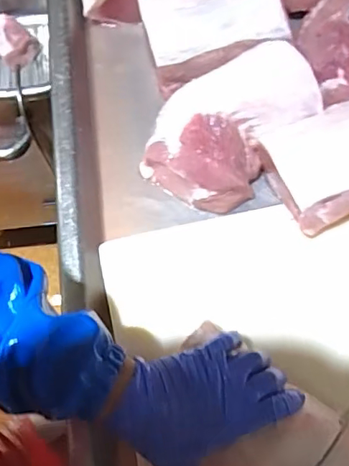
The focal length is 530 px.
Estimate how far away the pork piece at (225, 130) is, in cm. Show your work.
Edges: (291, 45), (170, 195)
Physical span ~ 21.2 cm
Apparent span = sqrt((291 - 170)**2 + (195 - 45)**2) = 193 px
Depth = focal length * physical span / apparent span = 530 * 21.2 / 193 = 58.2 cm
